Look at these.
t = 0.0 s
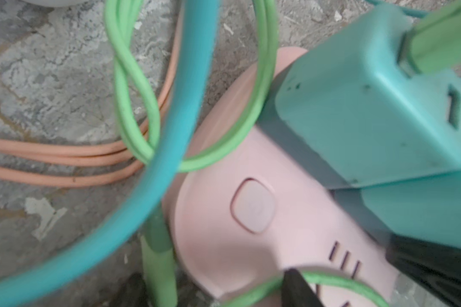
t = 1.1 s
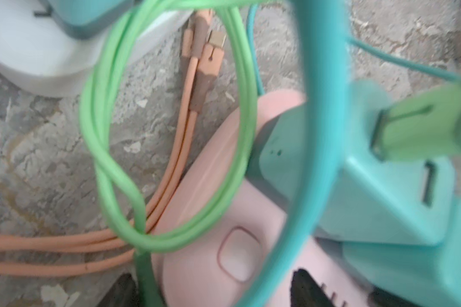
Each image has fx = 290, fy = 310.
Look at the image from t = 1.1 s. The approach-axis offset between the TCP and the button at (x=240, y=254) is eleven millimetres.
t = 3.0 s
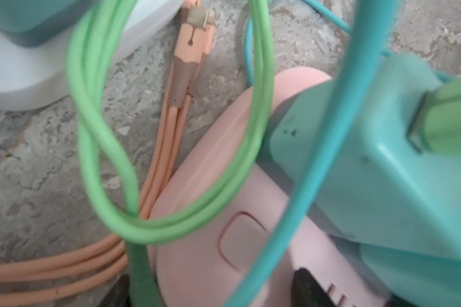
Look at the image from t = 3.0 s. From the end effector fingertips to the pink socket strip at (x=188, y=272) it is twelve millimetres.
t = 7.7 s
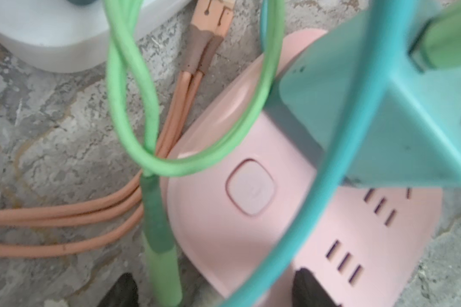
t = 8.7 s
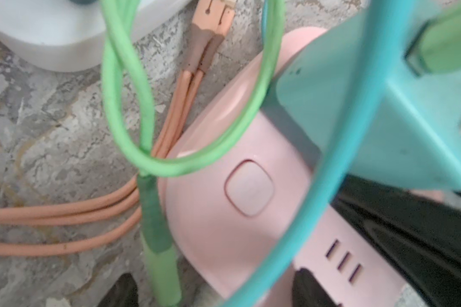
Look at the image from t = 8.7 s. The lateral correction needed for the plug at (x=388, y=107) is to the right.
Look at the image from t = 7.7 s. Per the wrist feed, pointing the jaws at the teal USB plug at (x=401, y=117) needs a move up.
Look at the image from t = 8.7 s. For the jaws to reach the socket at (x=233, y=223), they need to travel seven millimetres right, eighteen millimetres up and nine millimetres forward.
